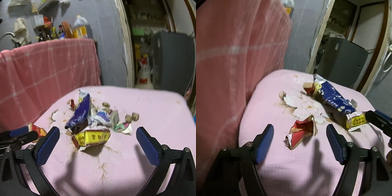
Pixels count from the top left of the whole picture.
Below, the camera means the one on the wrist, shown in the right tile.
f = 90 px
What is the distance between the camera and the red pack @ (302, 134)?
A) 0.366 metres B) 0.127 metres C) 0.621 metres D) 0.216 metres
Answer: B)
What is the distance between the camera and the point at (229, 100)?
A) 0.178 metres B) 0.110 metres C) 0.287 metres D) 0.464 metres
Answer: B)
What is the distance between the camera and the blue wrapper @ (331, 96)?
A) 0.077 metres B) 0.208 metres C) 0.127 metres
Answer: B)
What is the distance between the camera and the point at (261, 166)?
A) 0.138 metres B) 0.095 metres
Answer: B)
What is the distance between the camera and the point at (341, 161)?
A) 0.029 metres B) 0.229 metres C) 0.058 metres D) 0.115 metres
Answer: C)
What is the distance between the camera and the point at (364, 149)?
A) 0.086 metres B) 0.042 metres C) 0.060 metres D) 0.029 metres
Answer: C)
